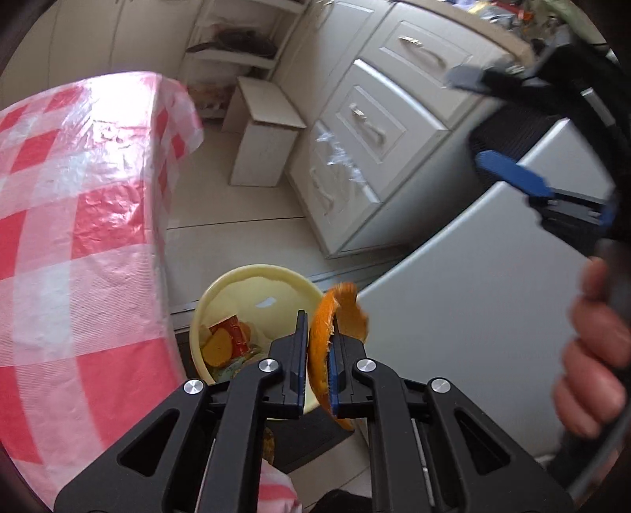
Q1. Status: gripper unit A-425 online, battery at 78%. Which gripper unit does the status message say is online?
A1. The gripper unit online is A-425.

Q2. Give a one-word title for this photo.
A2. Kitchen

Q3. For this photo, is point 431,182 or point 392,341 closer to the camera?
A3. It's point 392,341.

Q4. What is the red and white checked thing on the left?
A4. A tablecloth

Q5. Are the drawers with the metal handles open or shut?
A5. Shut

Q6. Could you check if the yellow bin at 221,292 is closer to the camera than 0.6 m? True or false?
A6. true

